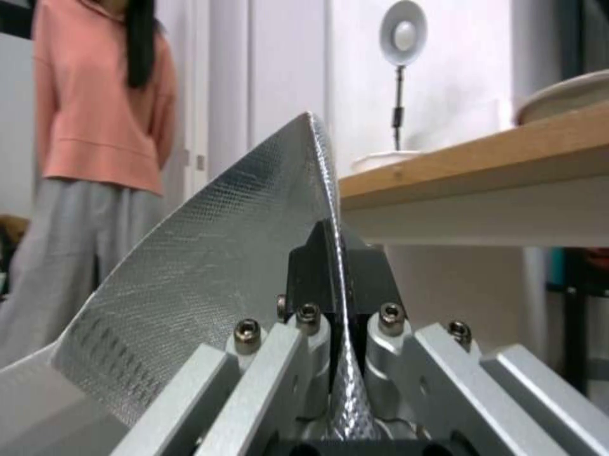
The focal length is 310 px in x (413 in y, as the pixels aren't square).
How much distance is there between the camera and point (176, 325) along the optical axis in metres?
0.171

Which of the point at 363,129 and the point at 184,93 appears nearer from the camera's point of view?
the point at 184,93

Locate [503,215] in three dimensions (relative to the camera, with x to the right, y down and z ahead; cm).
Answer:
(19.6, -1.1, 30.8)

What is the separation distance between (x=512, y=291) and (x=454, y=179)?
29.03 inches

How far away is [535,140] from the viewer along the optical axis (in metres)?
0.215

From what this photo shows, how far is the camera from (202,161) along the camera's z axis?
1173 mm

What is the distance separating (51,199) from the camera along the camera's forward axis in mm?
823

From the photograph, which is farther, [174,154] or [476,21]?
[174,154]

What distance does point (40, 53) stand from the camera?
0.866 meters

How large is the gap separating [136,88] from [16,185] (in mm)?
2647

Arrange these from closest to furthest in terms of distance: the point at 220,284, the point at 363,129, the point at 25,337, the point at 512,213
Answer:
the point at 220,284
the point at 512,213
the point at 25,337
the point at 363,129

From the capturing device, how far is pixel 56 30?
851 mm

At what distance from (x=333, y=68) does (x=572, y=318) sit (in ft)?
3.934

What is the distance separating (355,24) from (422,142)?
1.915ft

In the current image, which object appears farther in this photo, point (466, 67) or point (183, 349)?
point (466, 67)

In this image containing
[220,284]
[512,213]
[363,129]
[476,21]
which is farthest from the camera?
[363,129]

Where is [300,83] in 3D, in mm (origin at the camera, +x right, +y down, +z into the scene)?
(-33, -523, 1470)

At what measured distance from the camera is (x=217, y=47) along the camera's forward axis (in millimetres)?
1289

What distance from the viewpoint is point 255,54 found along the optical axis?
134.9cm

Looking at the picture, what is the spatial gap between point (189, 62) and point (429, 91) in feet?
2.849

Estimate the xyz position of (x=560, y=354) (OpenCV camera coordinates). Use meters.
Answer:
(0.787, 0.291, 0.952)

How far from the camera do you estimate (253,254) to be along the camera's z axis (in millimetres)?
168

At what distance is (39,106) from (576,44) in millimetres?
1507
